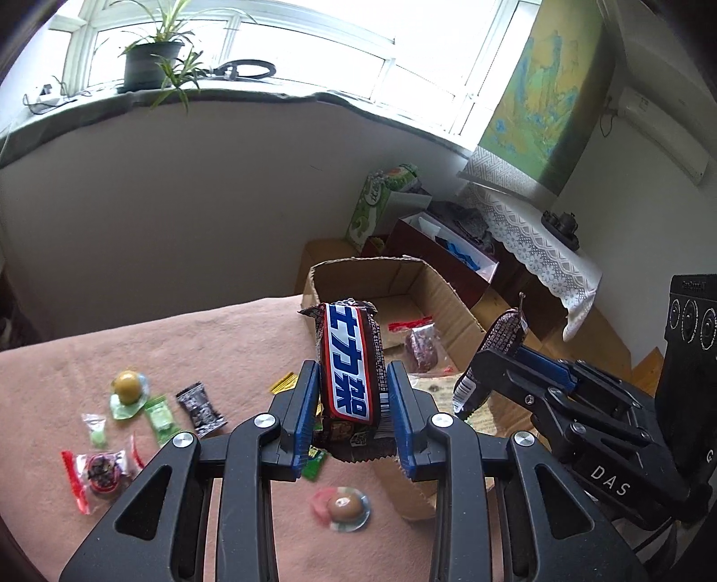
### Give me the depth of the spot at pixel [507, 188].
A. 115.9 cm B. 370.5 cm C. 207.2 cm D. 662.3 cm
A.

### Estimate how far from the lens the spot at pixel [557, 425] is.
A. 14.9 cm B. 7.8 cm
B.

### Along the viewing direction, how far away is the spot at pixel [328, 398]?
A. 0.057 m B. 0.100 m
B.

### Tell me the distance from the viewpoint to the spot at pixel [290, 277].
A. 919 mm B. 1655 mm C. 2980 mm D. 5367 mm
A.

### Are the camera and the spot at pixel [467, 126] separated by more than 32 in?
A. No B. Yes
B.

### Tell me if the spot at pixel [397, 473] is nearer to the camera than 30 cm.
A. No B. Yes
B.

